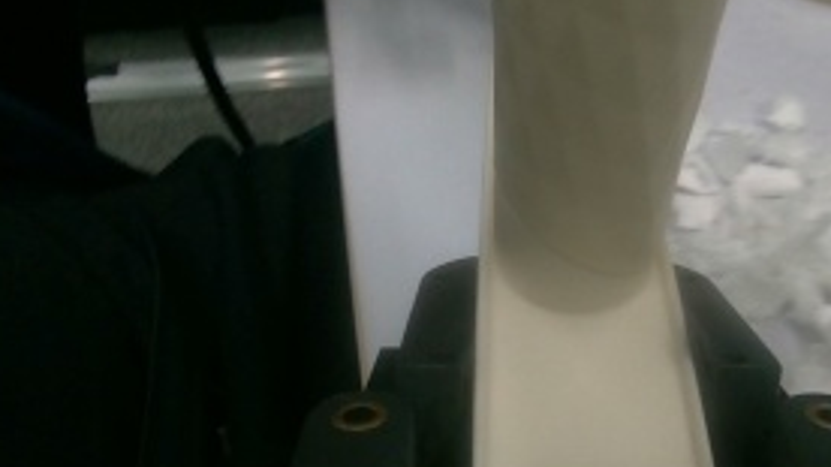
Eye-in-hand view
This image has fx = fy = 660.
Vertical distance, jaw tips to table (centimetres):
8.6
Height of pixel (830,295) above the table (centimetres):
0.0
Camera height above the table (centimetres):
18.2
